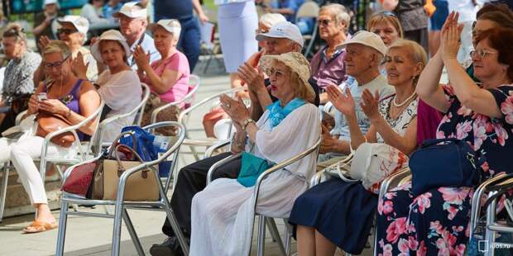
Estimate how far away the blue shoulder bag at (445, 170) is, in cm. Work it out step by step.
Edge pixels: (408, 164), (481, 164)
Actual size ≈ 31.5 cm
Size in the image = 481 - 408 = 73 px
Focal length ≈ 1680 px
Distance from the camera = focal length * actual size / size in the image = 1680 * 31.5 / 73 = 724.9 cm
